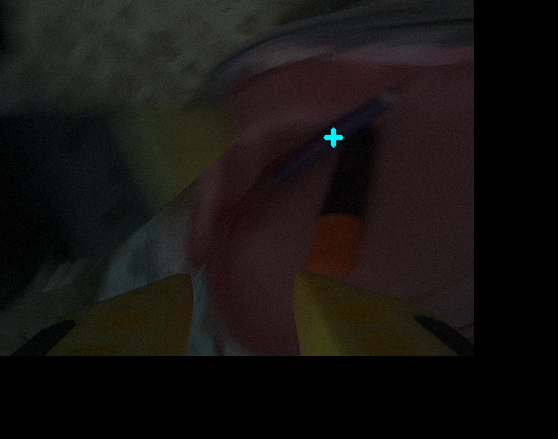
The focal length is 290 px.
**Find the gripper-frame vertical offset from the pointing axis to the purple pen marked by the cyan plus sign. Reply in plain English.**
In the gripper's frame, the purple pen marked by the cyan plus sign sits relative to its pointing line, up or down, at 1.0 centimetres up.

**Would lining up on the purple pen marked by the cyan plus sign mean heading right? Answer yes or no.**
Yes.

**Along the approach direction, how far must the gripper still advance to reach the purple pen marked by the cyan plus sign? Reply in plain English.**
The fingertips would draw even with the purple pen marked by the cyan plus sign after a forward move of 13.1 centimetres.

